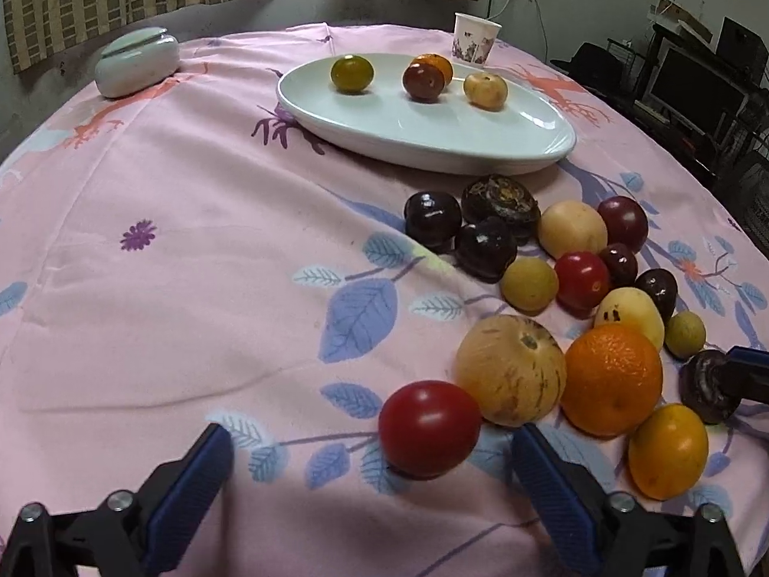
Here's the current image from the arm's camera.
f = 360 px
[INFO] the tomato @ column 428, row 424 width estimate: 1.3 in
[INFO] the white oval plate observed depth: 10.3 in
